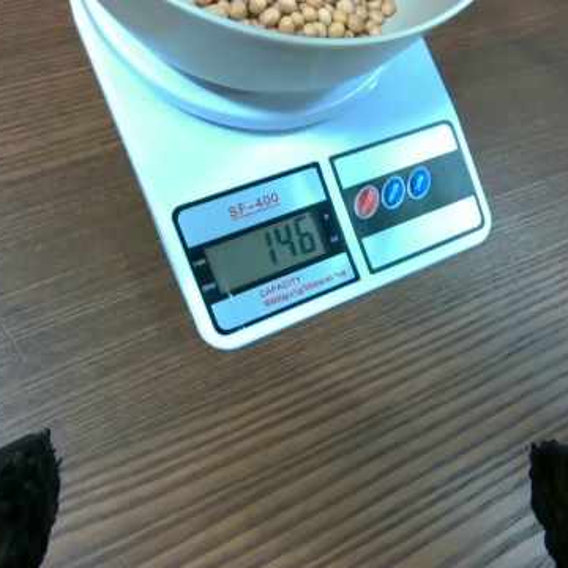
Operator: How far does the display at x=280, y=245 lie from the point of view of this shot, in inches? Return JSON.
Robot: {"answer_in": 8.6}
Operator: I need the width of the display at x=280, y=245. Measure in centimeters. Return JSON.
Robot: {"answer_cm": 2.0}
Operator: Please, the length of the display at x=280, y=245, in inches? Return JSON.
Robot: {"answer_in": 1.9}
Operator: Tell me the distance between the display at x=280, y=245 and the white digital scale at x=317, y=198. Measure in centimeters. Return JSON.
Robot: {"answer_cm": 2.7}
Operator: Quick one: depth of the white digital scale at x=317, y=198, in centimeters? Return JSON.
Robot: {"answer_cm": 22.4}
